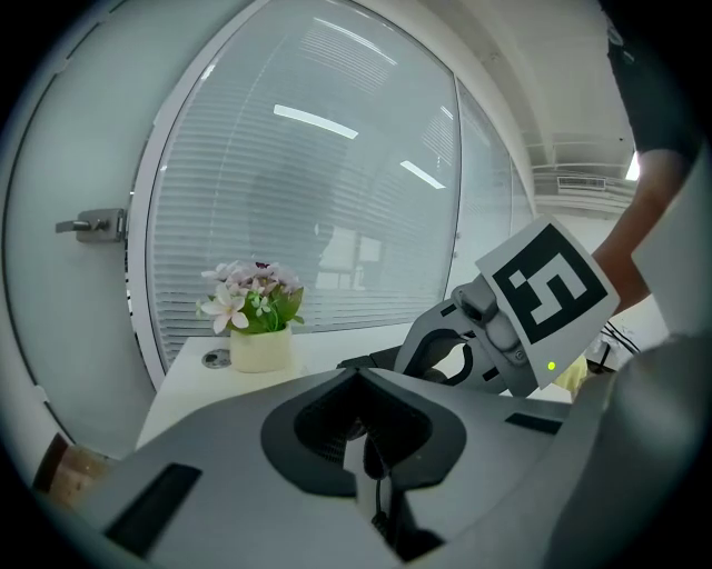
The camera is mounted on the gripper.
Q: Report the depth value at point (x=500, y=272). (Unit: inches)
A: 3.9 in
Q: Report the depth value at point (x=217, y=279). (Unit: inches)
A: 8.5 in
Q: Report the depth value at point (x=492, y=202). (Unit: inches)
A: 36.1 in
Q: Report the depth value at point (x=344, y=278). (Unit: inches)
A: 19.9 in
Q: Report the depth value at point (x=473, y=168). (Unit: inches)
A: 28.8 in
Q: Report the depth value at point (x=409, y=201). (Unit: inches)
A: 22.1 in
